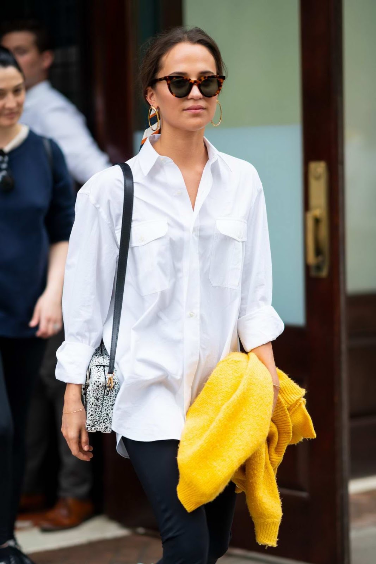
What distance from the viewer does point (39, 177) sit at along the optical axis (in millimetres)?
6191

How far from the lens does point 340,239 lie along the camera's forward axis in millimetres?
6375

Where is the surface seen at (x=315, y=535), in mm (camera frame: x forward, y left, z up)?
(6664, -518, -1029)

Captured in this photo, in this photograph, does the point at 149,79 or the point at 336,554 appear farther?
the point at 336,554

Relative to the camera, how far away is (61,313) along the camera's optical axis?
643cm

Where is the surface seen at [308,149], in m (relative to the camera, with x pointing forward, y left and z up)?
(6.47, -0.47, 0.52)

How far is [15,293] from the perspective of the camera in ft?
20.1

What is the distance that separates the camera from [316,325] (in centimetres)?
653

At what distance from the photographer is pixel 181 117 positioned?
4195 millimetres

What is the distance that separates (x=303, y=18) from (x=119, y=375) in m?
2.46

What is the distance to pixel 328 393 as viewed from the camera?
649cm

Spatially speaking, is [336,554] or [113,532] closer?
[336,554]

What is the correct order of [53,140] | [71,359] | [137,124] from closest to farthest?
[71,359]
[53,140]
[137,124]

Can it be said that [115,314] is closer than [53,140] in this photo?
Yes

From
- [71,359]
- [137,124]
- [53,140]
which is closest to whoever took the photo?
[71,359]

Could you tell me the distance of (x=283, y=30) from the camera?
6703 mm

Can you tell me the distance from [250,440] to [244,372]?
8.2 inches

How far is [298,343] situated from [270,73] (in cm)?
113

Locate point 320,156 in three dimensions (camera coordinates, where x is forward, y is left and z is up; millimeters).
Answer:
(6383, -516, 488)

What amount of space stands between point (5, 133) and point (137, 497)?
2318mm

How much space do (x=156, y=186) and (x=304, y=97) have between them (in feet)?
7.42

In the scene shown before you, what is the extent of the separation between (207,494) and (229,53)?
348 centimetres

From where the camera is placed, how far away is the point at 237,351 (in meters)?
4.57
